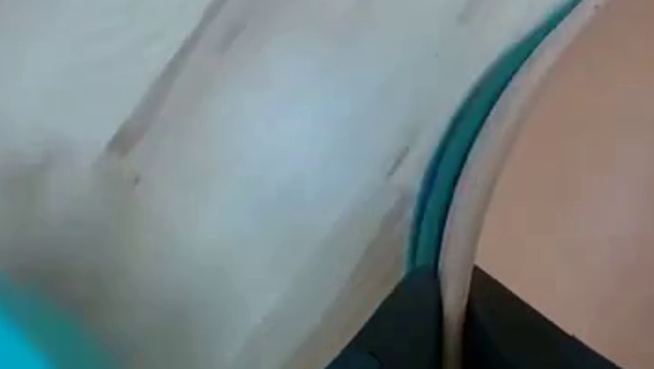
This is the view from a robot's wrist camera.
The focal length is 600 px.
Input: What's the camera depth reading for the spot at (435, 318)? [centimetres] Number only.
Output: 8.2
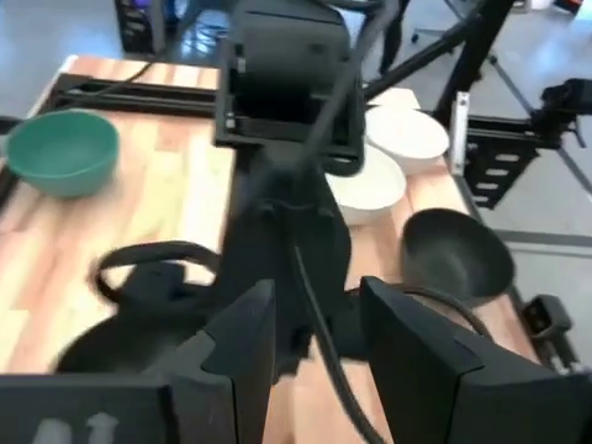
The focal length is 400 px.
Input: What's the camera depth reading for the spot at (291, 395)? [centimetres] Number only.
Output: 43.9
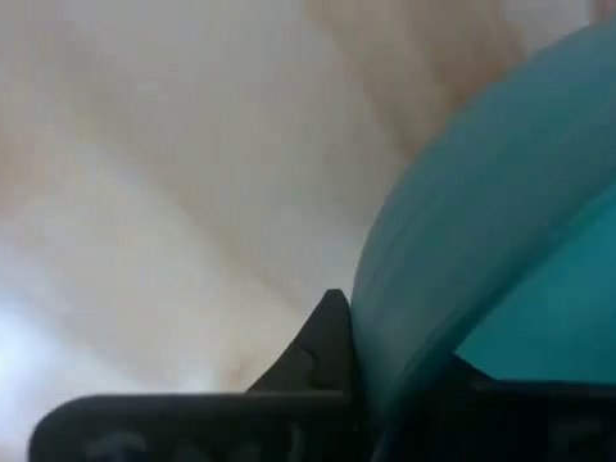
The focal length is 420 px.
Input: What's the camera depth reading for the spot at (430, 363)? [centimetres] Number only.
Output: 6.1
